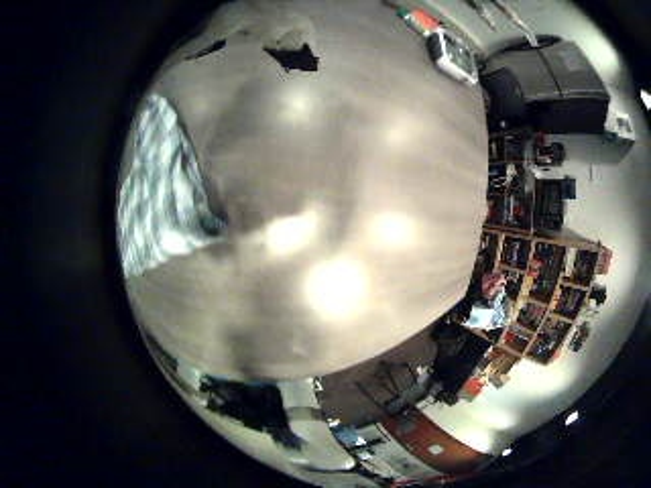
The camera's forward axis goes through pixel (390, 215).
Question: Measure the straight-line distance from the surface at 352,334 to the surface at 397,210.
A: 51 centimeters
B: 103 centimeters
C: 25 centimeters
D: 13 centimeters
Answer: C: 25 centimeters

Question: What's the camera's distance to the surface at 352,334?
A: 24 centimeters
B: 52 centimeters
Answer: A: 24 centimeters

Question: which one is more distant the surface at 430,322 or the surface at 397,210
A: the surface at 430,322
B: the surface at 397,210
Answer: A: the surface at 430,322

